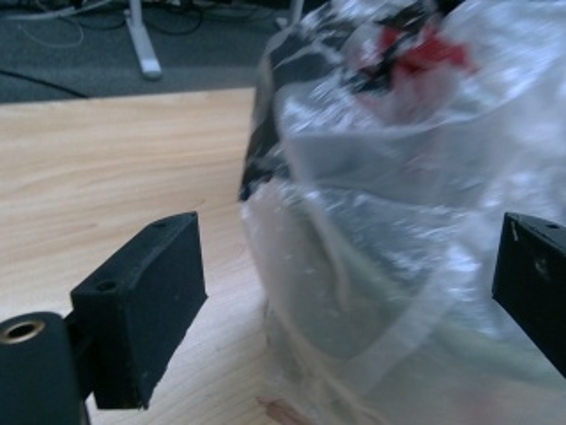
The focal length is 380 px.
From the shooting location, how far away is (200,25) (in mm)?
2011

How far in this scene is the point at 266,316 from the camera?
0.376 meters

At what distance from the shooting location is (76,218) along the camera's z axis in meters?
0.366

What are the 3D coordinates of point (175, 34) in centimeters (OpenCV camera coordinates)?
(-53.3, -89.5, 195.5)

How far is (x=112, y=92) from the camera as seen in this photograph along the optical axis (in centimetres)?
159.9

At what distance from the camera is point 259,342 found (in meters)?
0.366

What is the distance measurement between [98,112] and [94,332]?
0.473 m

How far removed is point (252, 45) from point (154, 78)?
0.556m

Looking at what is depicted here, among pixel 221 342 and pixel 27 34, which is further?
pixel 27 34

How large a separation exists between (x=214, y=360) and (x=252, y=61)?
184.1cm

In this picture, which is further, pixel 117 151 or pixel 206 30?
pixel 206 30

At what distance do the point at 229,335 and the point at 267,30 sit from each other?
2012mm

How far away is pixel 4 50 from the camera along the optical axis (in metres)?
1.452

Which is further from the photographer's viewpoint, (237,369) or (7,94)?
(7,94)

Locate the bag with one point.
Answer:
(430, 177)

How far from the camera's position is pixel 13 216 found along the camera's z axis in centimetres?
33.8

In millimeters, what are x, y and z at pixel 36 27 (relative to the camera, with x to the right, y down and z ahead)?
(-1013, -763, 1640)

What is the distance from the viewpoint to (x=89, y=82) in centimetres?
157.0
